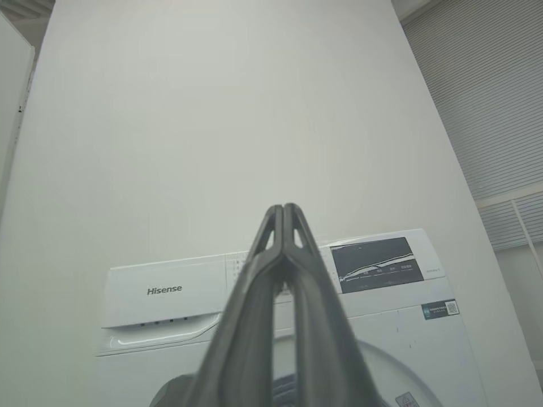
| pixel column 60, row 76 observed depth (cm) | 119.2 |
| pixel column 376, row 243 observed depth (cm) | 53.1 |
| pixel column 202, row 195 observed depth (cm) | 110.7 |
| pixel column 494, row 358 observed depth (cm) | 100.7 |
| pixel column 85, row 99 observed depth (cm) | 118.9 |
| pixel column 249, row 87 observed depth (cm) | 126.8 |
